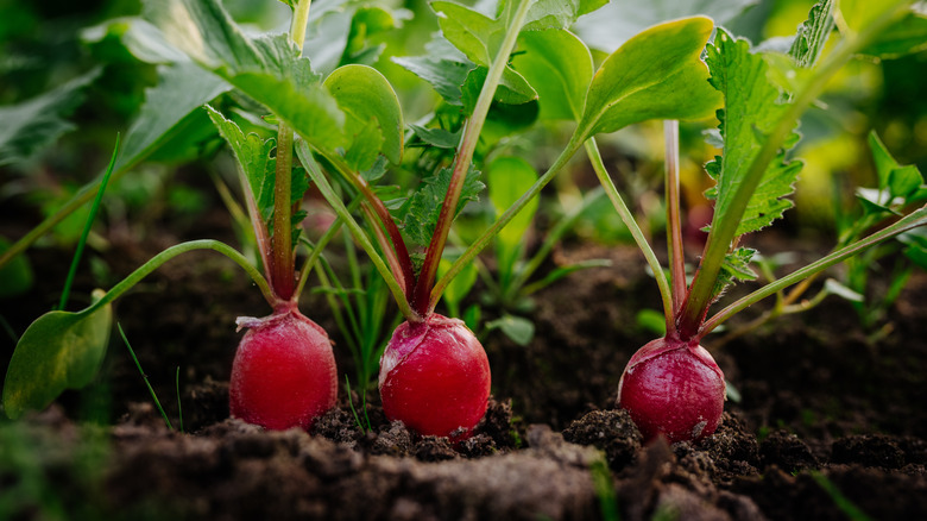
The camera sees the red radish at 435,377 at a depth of 0.165 metres.
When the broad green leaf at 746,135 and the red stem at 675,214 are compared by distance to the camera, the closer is the broad green leaf.
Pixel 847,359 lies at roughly 0.249 metres from the camera.
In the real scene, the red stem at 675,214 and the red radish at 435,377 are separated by 0.076 metres, point to point.
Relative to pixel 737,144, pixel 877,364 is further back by 0.083 metres.
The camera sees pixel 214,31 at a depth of 0.145 metres.
